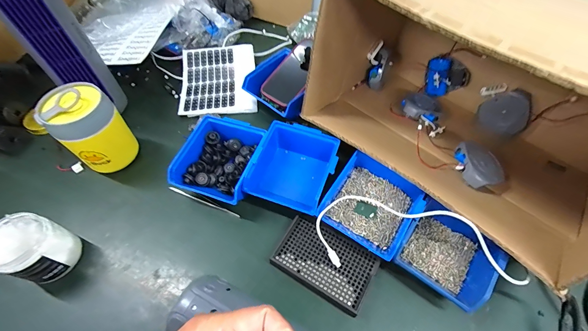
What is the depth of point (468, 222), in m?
0.35
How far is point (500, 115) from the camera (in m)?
0.50
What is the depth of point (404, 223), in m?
0.40
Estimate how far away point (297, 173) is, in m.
0.43
